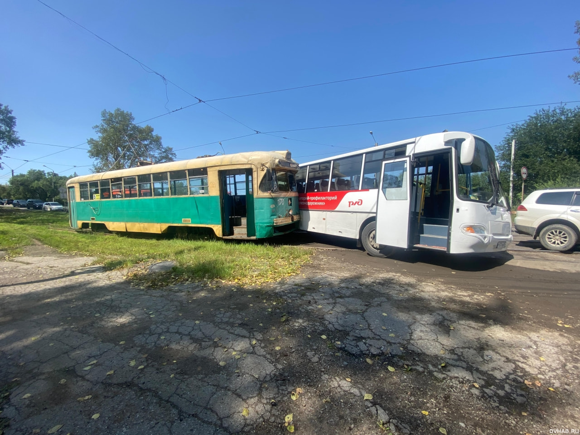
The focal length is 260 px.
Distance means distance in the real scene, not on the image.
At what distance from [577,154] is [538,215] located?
2266 cm

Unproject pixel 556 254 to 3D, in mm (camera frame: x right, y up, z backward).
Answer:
(7611, -1056, -7496)

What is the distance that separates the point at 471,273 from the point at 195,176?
8679mm

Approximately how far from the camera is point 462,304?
13.8 feet

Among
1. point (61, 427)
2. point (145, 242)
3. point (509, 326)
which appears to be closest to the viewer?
point (61, 427)

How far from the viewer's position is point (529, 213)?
8367mm

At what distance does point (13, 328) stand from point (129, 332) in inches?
70.6

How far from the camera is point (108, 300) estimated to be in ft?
15.2

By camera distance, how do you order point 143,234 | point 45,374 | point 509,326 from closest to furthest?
point 45,374 < point 509,326 < point 143,234

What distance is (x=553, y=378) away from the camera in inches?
99.2

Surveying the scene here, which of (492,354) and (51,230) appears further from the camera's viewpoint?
(51,230)

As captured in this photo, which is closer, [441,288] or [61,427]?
[61,427]

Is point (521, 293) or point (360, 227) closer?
point (521, 293)

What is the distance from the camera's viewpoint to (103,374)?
2.64 metres

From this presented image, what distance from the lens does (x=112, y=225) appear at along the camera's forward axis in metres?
12.3

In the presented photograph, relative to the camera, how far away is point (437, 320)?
3.64m

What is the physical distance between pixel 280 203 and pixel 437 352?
663 centimetres

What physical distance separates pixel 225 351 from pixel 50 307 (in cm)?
358

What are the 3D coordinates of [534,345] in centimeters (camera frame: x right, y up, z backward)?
(286, -149, -307)

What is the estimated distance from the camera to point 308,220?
9.80 metres

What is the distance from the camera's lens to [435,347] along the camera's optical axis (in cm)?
302

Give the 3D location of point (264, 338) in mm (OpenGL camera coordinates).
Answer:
(-309, -1487, -3217)

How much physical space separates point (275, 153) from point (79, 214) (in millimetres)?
11673
